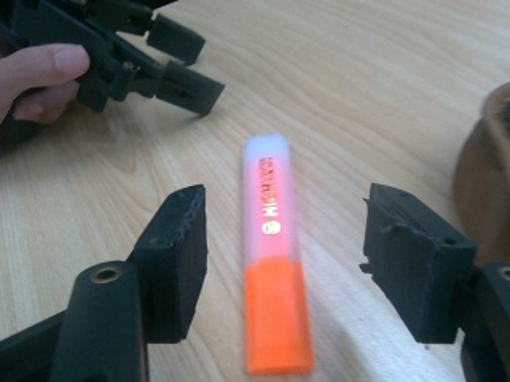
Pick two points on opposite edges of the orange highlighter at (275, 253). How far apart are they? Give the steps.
Actual size ~ 2.2 cm
Edges: (246, 256), (299, 252)
Size in the image = sqrt((299 - 246)**2 + (256 - 252)**2) = 53 px
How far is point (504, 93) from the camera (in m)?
0.145
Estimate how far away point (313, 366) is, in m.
0.121
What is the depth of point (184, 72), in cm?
20.6
